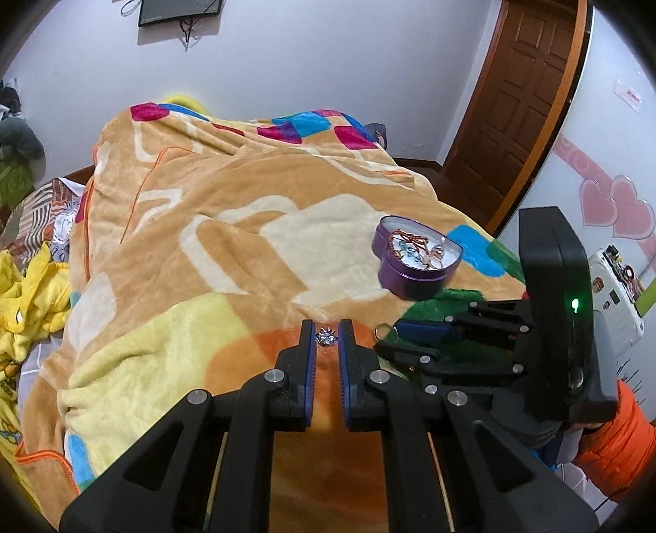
**Question:** what is distance of the spot at pixel 326,270 to the camera
Reply in plain English.
**Answer:** Maybe 237 millimetres.

**Question:** How far is the spot at pixel 279,161 from me, looking through this camera? Reply in plain English.
**Answer:** It's 325 millimetres away.

**Question:** Tell me the distance from the viewpoint to the spot at pixel 512,240. Reply in plain English.
**Answer:** I'd estimate 1032 millimetres.

